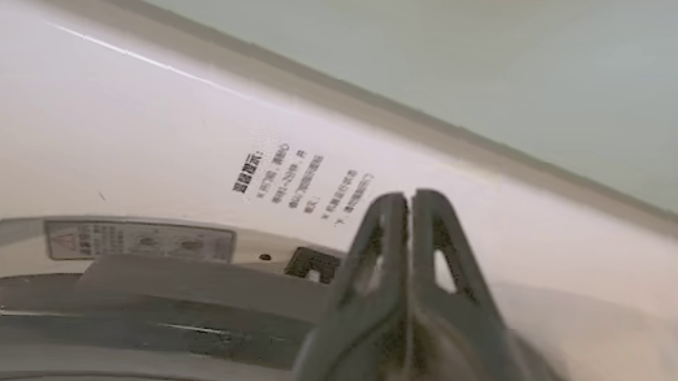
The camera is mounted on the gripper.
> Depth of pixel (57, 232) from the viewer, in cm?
24.5 cm
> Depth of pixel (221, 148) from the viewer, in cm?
21.2 cm
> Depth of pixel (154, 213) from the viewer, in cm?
23.6 cm
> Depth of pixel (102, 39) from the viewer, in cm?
18.3 cm
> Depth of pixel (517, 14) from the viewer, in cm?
17.0 cm
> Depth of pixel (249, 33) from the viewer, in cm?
17.8 cm
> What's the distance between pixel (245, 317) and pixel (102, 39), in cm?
9.5 cm
